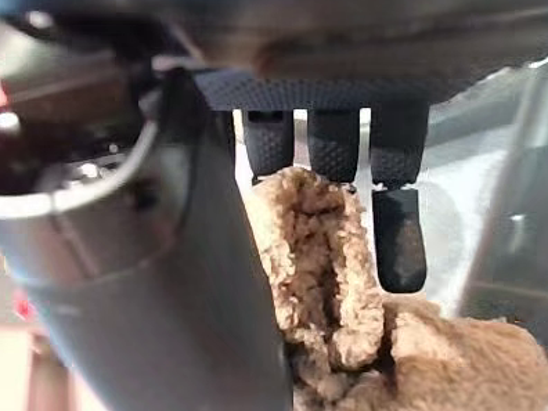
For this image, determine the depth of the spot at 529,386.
9.4 centimetres
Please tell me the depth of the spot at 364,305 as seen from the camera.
8.7 centimetres
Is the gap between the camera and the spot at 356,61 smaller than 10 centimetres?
yes
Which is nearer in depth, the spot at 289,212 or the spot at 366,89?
the spot at 366,89
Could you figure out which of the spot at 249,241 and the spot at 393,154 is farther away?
the spot at 393,154
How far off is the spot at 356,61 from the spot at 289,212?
4.5 centimetres
